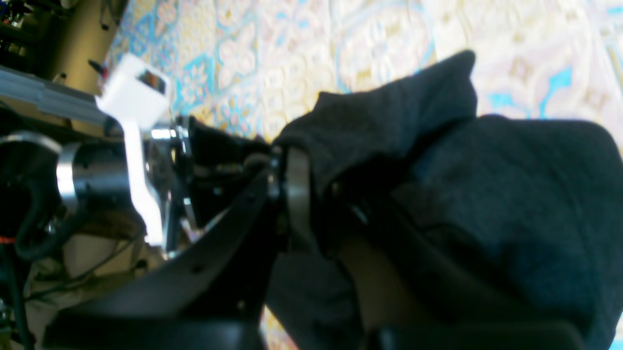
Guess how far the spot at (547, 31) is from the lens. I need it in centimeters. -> 16.3 cm
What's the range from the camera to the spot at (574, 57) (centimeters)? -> 15.5 cm
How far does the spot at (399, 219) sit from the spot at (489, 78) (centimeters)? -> 15.9 cm
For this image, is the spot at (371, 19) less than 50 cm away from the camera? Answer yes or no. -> yes
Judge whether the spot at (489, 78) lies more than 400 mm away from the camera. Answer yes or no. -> no
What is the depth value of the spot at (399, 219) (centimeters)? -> 7.6 cm
